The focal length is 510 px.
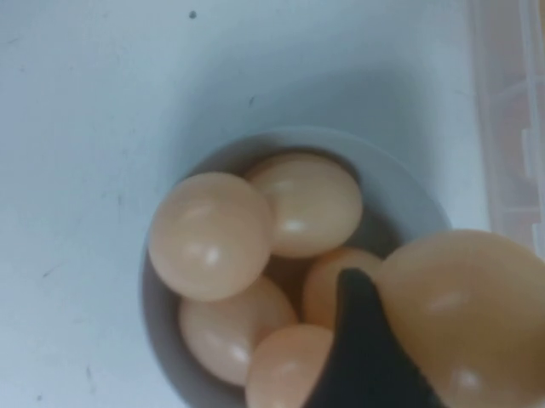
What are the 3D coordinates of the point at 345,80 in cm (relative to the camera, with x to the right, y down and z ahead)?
(3.7, -6.1, 24.3)

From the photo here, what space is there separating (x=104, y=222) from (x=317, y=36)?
0.13 m

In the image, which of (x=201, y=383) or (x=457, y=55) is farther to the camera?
(x=457, y=55)

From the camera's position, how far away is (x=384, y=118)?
0.797 feet

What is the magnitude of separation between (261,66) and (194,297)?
0.12 meters

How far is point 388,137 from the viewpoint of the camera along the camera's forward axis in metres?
0.24

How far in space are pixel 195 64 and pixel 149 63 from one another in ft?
0.07

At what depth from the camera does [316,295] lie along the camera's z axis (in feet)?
0.64

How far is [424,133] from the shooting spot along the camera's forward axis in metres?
0.24

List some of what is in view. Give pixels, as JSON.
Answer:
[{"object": "bowl", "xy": [163, 322]}, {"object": "peach-orange egg", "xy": [467, 314]}]

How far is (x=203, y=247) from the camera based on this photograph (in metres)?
0.16

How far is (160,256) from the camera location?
0.17 metres

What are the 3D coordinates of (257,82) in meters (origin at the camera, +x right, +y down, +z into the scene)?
(-0.004, -0.060, 0.242)

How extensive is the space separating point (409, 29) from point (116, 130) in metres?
0.14

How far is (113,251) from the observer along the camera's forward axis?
23.6 centimetres

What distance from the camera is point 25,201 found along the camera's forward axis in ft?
0.78
